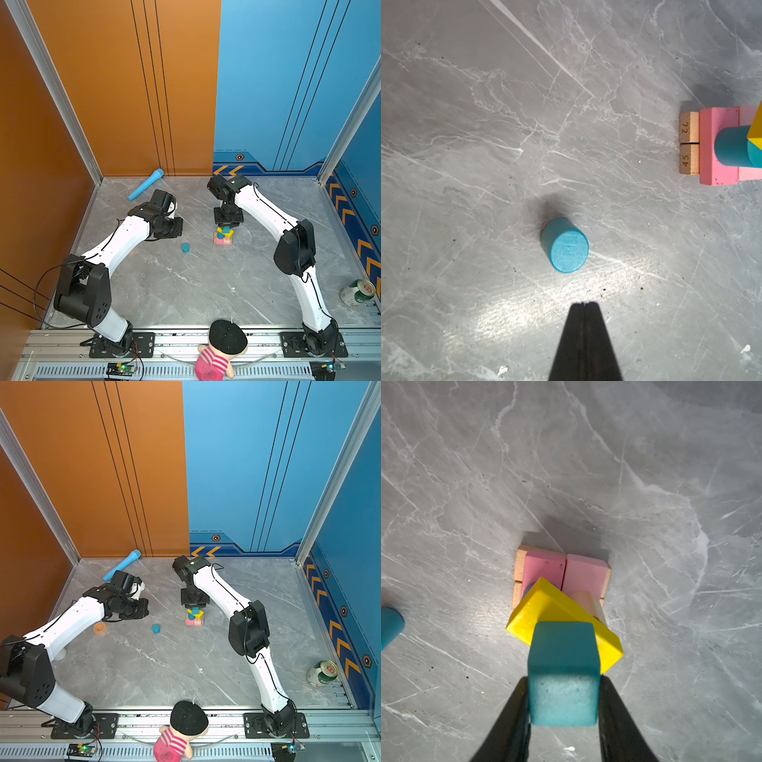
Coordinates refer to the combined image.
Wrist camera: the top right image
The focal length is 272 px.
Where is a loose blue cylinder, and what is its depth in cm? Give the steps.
Location: (565, 244)
Opposite edges: (546, 255), (583, 234)
Size in pixels = √((583 − 546)² + (255 − 234)²) = 43 px
True size ≈ 2.8 cm
Distance = focal length × true size / size in pixels = 272 × 2.8 / 43 = 17.7 cm
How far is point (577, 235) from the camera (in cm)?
18.6
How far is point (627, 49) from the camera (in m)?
0.23
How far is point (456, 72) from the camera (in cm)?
18.4
